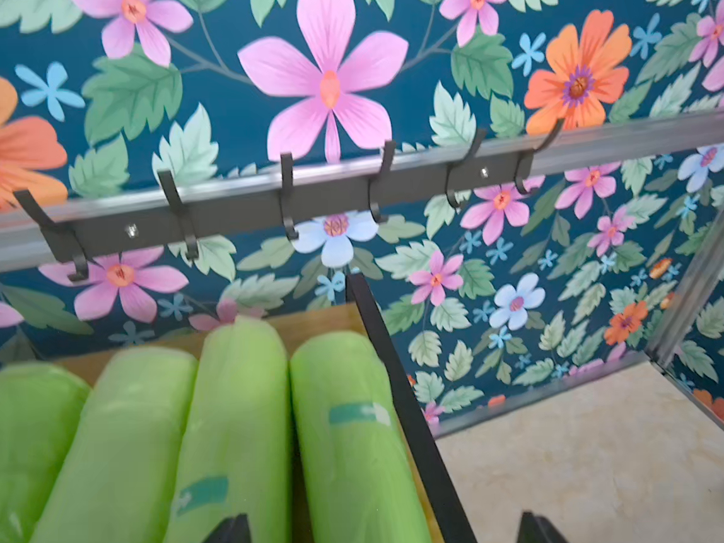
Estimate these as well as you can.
If the gripper must move toward the green rolls, should it shift left or right in this view?
A) right B) left
B
If the gripper moves left in the camera's view, relative to the green rolls is it heading away from it or toward it?
A) toward it B) away from it
A
